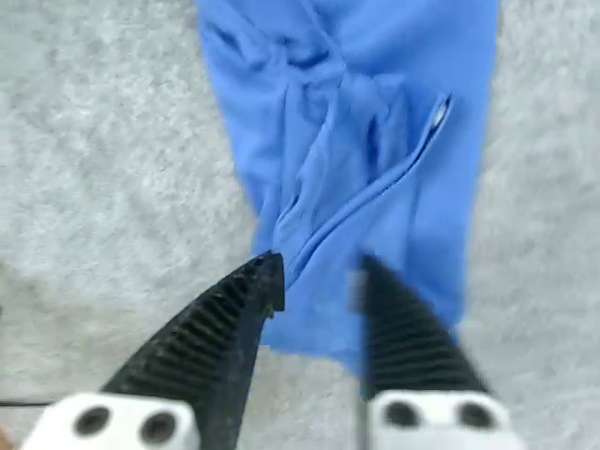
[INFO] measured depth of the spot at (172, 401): 80 millimeters
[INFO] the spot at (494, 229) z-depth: 204 millimeters
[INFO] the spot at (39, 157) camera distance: 198 millimeters
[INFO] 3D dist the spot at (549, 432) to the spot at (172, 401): 293 millimeters
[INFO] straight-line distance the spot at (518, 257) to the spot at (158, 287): 187 millimeters
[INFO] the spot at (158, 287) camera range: 233 millimeters
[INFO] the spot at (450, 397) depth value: 77 millimeters
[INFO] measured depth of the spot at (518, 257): 211 millimeters
